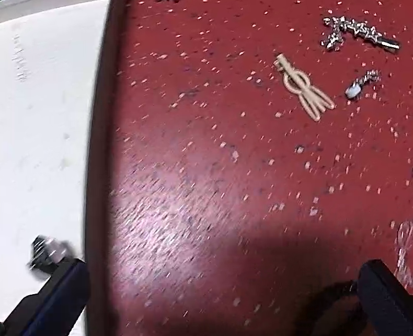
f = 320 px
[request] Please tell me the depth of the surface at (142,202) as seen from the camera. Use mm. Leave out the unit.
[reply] 212
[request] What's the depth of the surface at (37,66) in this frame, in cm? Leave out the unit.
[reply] 23.9
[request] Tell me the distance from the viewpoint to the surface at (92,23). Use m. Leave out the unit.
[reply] 0.247
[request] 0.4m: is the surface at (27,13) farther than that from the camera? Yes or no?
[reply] no
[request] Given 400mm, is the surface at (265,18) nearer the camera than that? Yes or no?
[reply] yes
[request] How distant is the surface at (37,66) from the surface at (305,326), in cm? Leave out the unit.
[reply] 28.7
